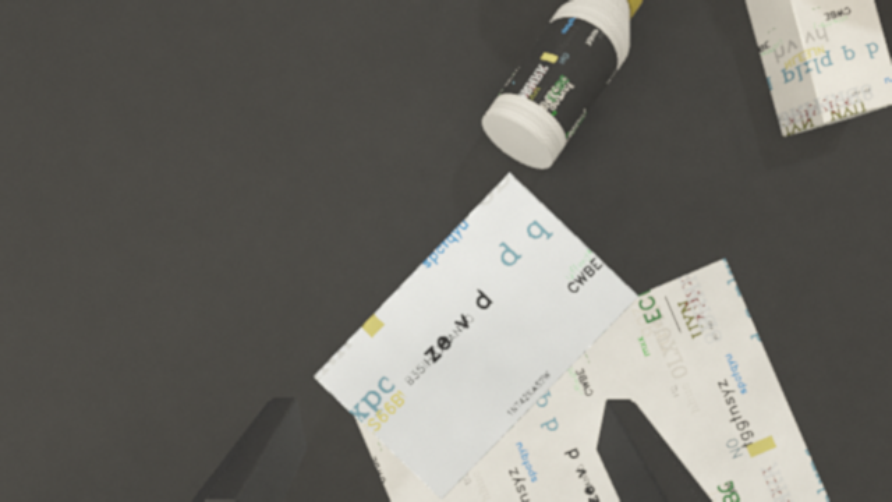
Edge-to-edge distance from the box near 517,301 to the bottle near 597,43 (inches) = 2.0
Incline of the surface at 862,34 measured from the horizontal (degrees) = 0
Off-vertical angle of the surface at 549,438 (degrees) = 90
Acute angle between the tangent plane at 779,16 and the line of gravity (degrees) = 0
